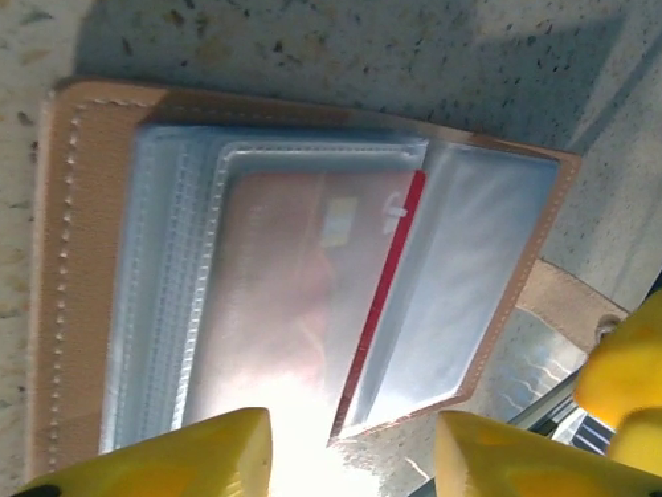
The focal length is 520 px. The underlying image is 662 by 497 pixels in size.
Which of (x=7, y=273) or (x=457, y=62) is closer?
(x=7, y=273)

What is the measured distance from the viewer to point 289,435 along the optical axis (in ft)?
0.431

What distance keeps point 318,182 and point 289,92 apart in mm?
19

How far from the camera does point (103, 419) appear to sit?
0.094 meters

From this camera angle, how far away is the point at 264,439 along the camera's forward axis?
8.8 cm

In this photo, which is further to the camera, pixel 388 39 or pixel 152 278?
pixel 388 39

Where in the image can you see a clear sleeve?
(477, 261)

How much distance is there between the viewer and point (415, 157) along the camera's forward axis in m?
0.113

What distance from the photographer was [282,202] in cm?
9.1

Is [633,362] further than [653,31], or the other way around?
[653,31]

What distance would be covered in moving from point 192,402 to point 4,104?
6.0 centimetres

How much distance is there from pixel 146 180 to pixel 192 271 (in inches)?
0.67

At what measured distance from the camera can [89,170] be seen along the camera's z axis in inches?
2.90

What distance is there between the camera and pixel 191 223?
8.3 cm

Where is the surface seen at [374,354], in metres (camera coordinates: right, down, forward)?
(0.012, 0.030, 0.144)

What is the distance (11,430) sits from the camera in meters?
0.092

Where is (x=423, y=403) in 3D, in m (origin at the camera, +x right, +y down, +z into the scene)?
(0.034, 0.057, 0.187)

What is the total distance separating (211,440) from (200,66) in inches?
2.31
